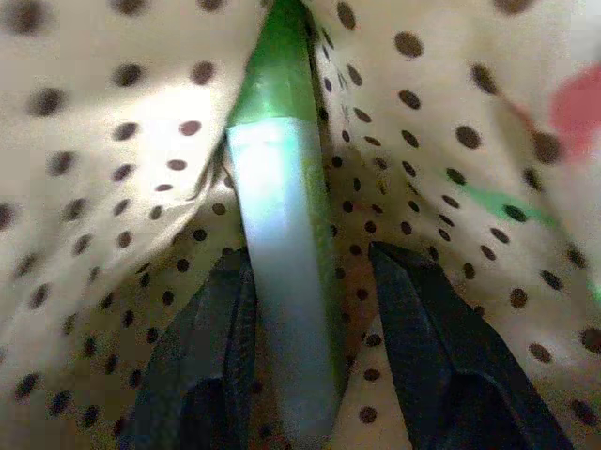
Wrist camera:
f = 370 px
How distant is the point at column 278, row 52 from the green marker near column 283, row 245?
Around 1.6 inches.
How far into the scene is the point at column 425, row 208, counting from the camera?
Around 3.6 inches.
how far away is the green marker near column 283, row 245 from the camera in this shot
Around 3.3 inches.
What's the camera depth reading for the point at column 430, row 157?
Around 3.0 inches.
Tell me how far into the scene the point at column 278, row 52 sits, measured from the camera.
Around 3.0 inches.
In the actual world, the point at column 137, row 160 is how far from the point at column 425, row 208?
Around 2.6 inches.
i need the depth for the point at column 526, row 248
Around 2.9 inches.
